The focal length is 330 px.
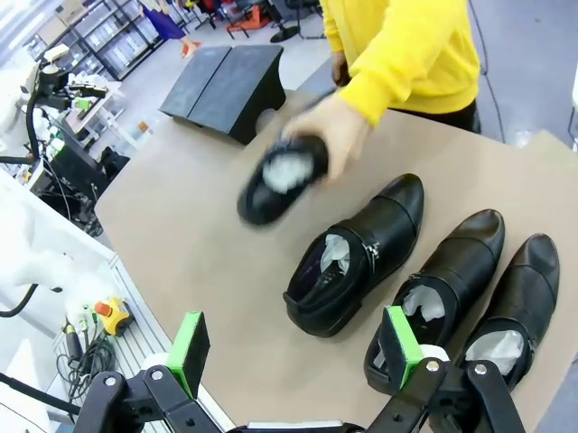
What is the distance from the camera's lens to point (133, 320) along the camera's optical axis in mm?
801

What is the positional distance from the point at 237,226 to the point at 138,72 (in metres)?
5.671

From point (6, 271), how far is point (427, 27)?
3.372ft

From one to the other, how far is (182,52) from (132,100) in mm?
1054

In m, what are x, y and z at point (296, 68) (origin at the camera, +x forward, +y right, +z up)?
(2.585, 0.065, 1.322)

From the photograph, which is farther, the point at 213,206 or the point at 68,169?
the point at 68,169

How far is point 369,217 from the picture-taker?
0.417 m

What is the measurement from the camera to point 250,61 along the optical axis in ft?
2.419

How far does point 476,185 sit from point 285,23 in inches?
134.88

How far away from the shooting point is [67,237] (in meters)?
1.727

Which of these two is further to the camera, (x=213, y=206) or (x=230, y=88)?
(x=230, y=88)

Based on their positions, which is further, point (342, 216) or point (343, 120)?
point (342, 216)

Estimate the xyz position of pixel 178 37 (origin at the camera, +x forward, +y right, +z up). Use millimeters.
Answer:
(4374, -1735, 2916)

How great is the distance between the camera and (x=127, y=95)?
4445mm

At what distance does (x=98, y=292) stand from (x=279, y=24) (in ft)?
10.477

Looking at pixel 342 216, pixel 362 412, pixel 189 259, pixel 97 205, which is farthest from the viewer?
pixel 97 205

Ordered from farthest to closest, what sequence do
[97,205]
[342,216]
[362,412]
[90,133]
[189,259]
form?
[90,133], [97,205], [189,259], [342,216], [362,412]

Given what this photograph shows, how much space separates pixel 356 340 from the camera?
40.7cm

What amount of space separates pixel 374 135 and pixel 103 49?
562.7 cm

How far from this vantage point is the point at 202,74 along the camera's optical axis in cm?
86.5

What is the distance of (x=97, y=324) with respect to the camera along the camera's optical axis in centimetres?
78.9

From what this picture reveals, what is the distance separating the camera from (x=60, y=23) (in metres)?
3.613

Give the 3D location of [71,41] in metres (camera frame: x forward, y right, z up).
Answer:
(3.884, -3.525, 2.959)
